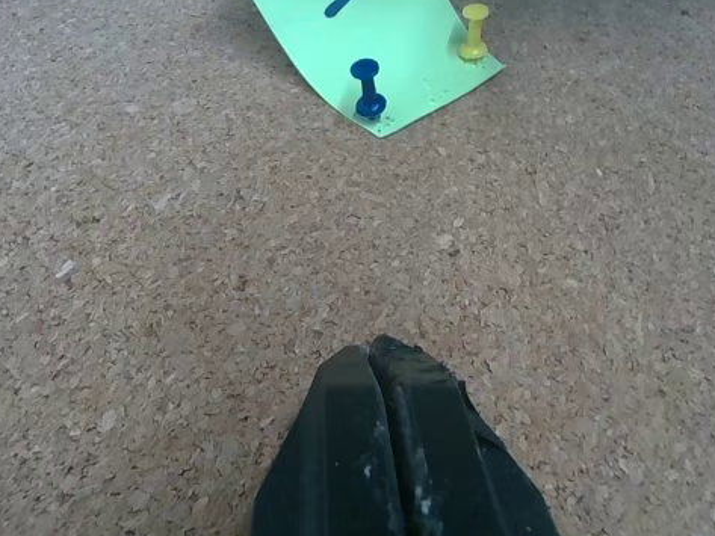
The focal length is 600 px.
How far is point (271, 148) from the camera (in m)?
0.143
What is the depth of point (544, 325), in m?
0.115
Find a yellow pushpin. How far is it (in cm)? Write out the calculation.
Location: (475, 29)
Endpoints: (472, 61), (474, 4)
Apparent size = sqrt((474 - 472)^2 + (61 - 4)^2) = 57 px
Actual size: about 1.7 cm
Depth = focal length * actual size / apparent size = 600 * 1.7 / 57 = 17.9 cm
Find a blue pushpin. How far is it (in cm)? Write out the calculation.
Location: (369, 89)
Endpoints: (365, 59), (372, 118)
Apparent size = sqrt((372 - 365)^2 + (118 - 59)^2) = 59 px
Actual size: about 1.4 cm
Depth = focal length * actual size / apparent size = 600 * 1.4 / 59 = 14.2 cm
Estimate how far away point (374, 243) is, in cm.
12.6
